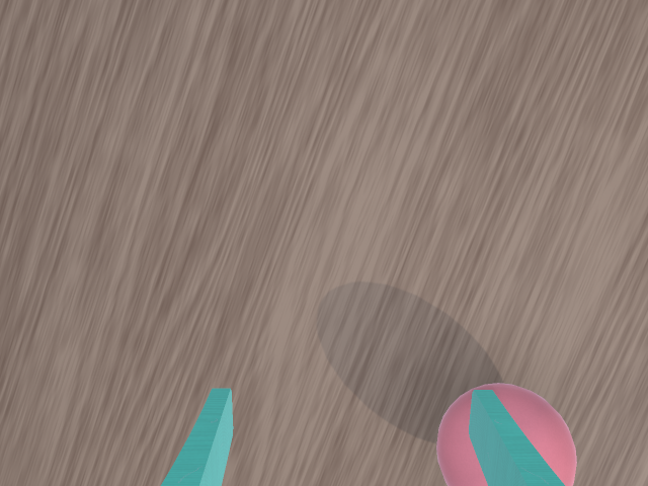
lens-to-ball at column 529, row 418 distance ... 25.1 cm
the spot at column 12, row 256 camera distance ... 30.4 cm
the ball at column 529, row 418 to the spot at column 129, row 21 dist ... 28.5 cm
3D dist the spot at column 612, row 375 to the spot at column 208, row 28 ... 29.2 cm
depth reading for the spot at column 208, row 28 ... 28.9 cm
